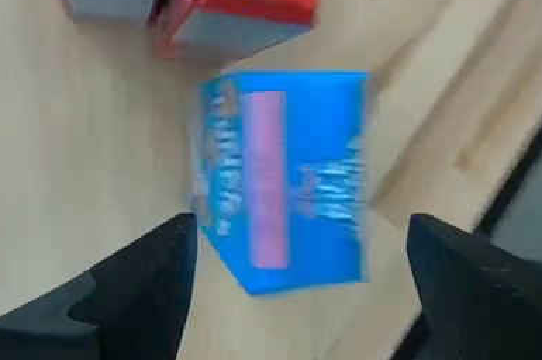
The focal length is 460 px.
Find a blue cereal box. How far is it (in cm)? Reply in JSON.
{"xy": [279, 120], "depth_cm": 13.8}
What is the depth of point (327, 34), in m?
0.32
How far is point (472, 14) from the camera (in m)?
0.36
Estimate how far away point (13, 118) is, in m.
0.23
